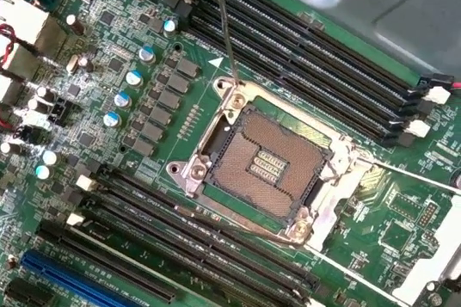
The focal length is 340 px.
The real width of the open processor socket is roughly 86mm.
